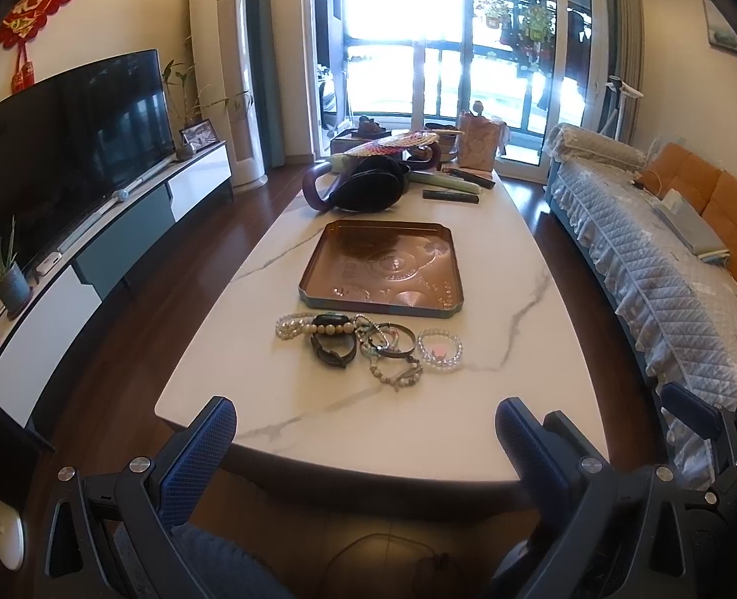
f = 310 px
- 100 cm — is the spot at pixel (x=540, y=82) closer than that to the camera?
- no
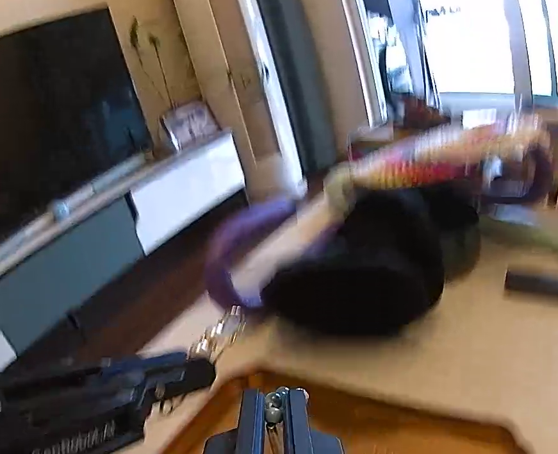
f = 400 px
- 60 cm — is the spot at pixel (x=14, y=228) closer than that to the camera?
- no
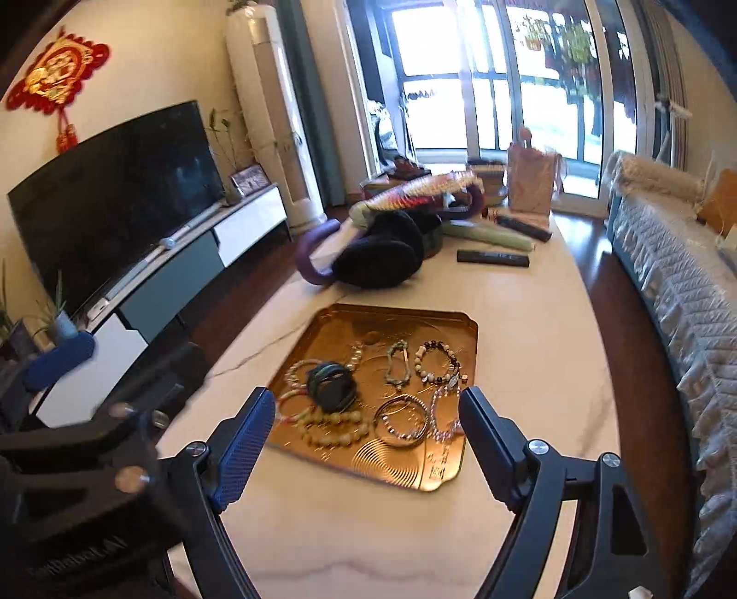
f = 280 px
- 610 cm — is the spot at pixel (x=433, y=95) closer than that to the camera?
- yes
